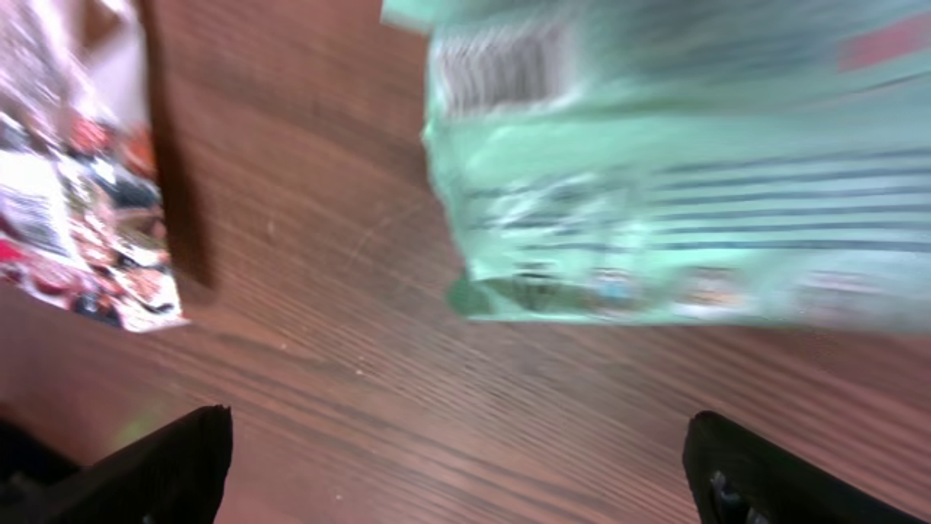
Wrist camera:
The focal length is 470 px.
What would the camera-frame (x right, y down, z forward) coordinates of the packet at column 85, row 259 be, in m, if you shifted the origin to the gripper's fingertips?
(-0.121, -0.035, 0.055)
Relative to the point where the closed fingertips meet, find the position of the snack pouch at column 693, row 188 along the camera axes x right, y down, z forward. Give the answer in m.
(0.052, -0.051, 0.010)
